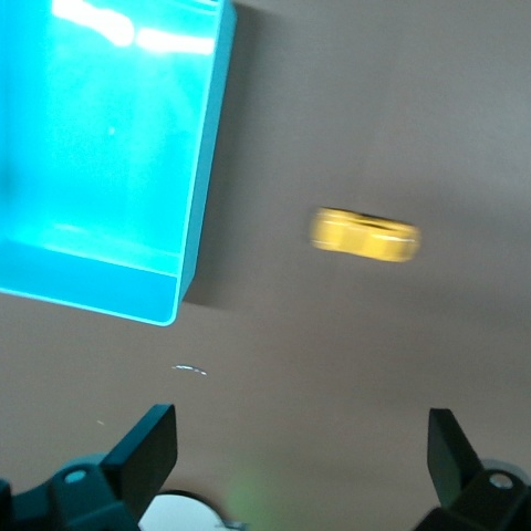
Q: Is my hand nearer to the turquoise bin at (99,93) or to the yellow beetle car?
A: the yellow beetle car
